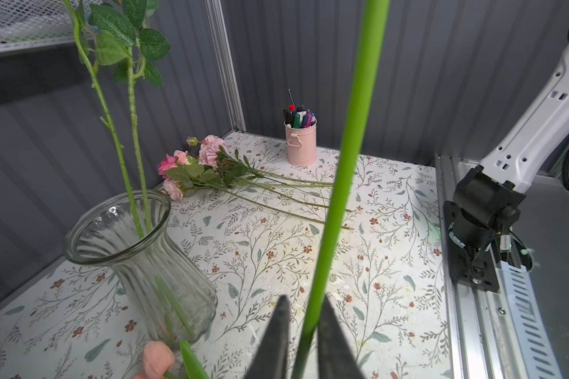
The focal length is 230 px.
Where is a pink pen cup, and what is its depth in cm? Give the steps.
Location: (300, 137)
Opposite edges: (300, 129), (303, 166)
Size in the image = sqrt((303 - 300)**2 + (166 - 129)**2) = 37 px
Real size ~ 10.8 cm
Depth = focal length * real size / size in the image = 230 * 10.8 / 37 = 67.1 cm
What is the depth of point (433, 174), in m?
0.63
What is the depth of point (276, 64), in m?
0.74
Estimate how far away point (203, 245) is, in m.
0.48
